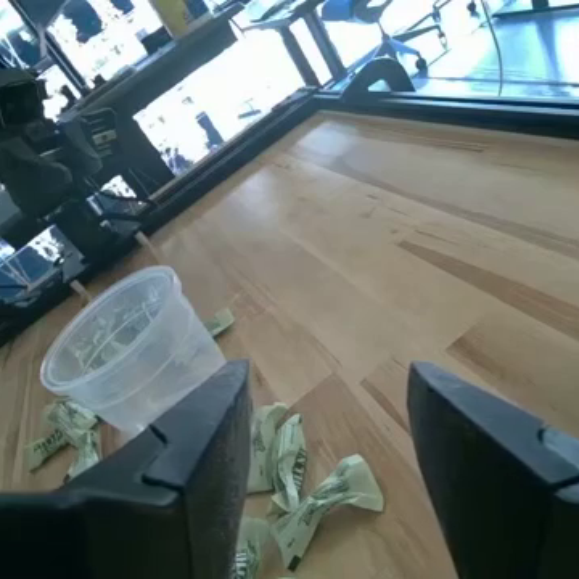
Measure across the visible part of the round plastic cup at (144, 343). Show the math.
True size ≈ 8.1 cm
Endpoints: (74, 399), (190, 308)
Size in the image = √((190 - 74)² + (399 - 308)²) = 147 px
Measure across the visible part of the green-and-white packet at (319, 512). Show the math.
True size ≈ 5.5 cm
Endpoints: (277, 542), (373, 477)
Size in the image = √((373 - 277)² + (542 - 477)²) = 116 px
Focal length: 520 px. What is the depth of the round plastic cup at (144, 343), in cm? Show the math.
Depth = focal length · true size / size in the image = 520 · 8.1 / 147 = 28.7 cm
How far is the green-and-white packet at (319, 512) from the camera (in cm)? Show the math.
Depth = focal length · true size / size in the image = 520 · 5.5 / 116 = 24.7 cm
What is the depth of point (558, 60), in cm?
206.9
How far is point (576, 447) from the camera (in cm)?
6.8
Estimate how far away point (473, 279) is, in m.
0.317
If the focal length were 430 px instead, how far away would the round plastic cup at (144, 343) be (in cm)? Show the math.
Depth = focal length · true size / size in the image = 430 · 8.1 / 147 = 23.7 cm
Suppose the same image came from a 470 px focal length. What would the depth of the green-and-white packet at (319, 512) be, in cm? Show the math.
Depth = focal length · true size / size in the image = 470 · 5.5 / 116 = 22.3 cm
